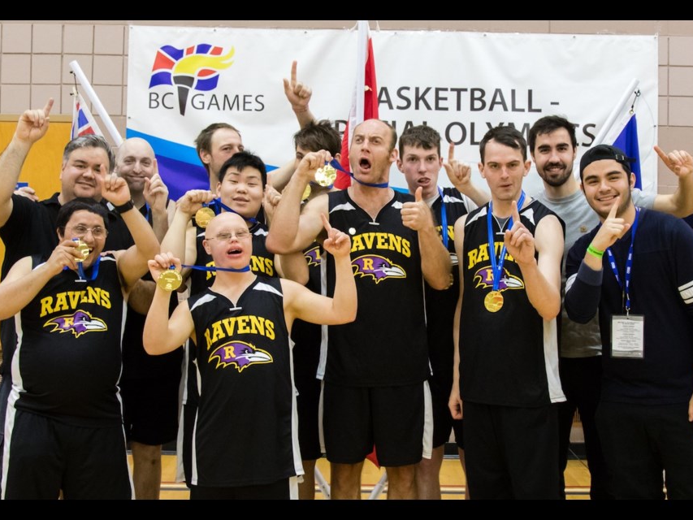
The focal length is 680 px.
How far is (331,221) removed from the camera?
11.9ft

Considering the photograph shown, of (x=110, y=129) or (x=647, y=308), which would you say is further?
(x=110, y=129)

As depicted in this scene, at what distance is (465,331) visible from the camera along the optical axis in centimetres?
337

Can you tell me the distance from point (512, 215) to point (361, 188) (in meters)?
0.85

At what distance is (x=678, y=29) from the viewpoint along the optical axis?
6288mm

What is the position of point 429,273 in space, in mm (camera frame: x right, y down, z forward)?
(426, 69, 3495)

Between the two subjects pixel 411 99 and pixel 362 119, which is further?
pixel 411 99

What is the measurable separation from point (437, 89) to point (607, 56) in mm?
1491

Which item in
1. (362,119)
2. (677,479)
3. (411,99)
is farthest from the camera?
(411,99)

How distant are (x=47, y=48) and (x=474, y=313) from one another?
5072mm

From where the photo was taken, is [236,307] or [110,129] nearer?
[236,307]

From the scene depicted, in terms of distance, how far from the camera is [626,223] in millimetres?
3277

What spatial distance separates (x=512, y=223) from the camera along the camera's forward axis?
3390 millimetres

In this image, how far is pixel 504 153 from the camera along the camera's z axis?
339cm

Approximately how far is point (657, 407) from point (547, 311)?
2.15 ft

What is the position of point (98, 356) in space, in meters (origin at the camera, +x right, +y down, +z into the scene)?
(-1.18, 0.46, 3.25)

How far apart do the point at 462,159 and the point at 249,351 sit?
135 inches

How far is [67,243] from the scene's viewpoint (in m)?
3.14

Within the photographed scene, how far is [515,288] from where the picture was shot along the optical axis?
3.27m

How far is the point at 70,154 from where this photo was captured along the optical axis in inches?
145

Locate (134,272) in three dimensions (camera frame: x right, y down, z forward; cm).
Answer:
(-107, 6, 344)

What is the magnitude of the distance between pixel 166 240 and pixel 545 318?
191 cm

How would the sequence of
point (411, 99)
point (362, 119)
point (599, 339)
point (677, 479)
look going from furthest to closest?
point (411, 99) > point (362, 119) > point (599, 339) > point (677, 479)
